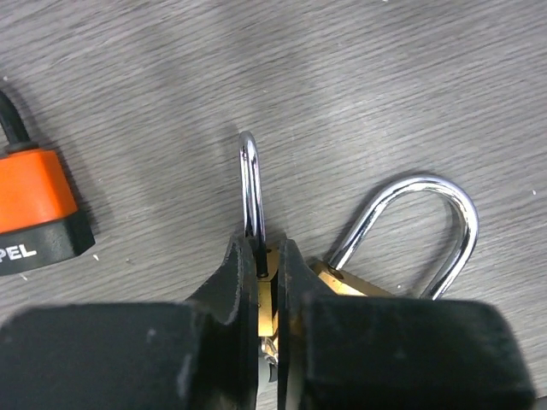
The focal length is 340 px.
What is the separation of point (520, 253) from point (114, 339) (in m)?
0.192

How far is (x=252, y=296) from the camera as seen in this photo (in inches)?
3.38

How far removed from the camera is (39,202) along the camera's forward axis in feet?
0.398

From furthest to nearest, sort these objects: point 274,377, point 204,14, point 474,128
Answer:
1. point 274,377
2. point 474,128
3. point 204,14

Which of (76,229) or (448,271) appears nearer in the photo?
(76,229)

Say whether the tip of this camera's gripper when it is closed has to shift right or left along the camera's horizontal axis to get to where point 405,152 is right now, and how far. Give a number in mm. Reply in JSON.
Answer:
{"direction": "right", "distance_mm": 60}

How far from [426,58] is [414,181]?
5.0cm

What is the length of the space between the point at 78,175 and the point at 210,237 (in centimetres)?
6.1

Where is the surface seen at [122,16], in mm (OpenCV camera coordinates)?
(-56, -70, 122)

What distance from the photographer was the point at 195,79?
0.428 ft

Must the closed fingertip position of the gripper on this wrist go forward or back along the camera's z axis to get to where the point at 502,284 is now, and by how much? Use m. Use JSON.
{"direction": "forward", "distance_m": 0.021}

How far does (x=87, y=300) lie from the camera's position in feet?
0.516

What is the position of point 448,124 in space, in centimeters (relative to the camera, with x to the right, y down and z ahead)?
(7.4, -3.5, 14.2)

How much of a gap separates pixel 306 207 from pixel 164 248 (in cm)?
6.7

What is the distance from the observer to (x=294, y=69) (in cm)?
13.1

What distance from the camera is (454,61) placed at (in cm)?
13.4

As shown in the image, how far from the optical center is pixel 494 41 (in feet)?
0.436

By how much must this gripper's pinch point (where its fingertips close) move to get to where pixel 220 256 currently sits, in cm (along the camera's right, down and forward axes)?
(-2.1, 0.5, 0.5)

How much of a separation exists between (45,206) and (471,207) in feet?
0.565

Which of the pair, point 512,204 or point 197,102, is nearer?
point 197,102

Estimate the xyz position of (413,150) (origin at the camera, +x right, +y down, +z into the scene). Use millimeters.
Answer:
(60, -24, 145)

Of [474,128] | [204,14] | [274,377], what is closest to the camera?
[204,14]

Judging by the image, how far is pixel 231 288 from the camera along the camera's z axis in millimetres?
90

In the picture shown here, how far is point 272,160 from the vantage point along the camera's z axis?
0.466 feet

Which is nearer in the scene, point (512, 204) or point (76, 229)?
point (76, 229)

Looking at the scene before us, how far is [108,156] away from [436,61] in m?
0.139

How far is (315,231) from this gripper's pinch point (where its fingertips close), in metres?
0.024
